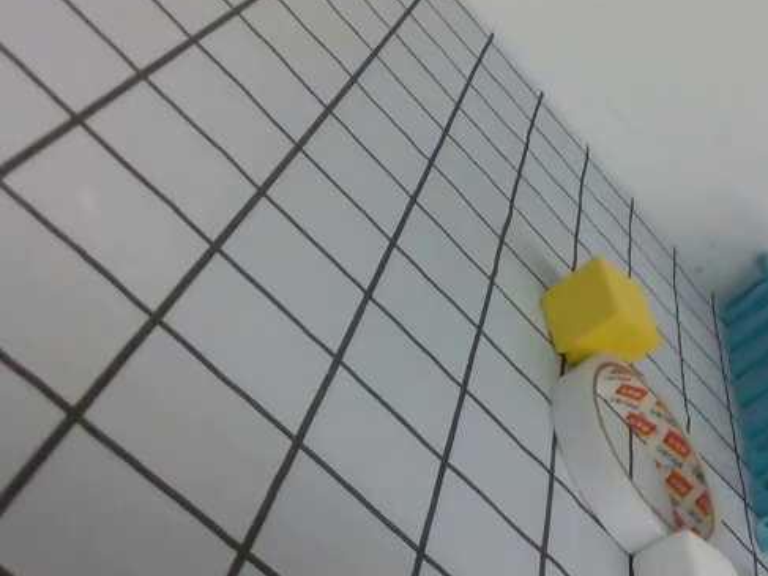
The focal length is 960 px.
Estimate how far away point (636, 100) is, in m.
0.644
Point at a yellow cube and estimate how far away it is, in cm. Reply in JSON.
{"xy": [596, 311], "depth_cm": 41.4}
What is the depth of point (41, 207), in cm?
23.0
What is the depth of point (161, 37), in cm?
31.5
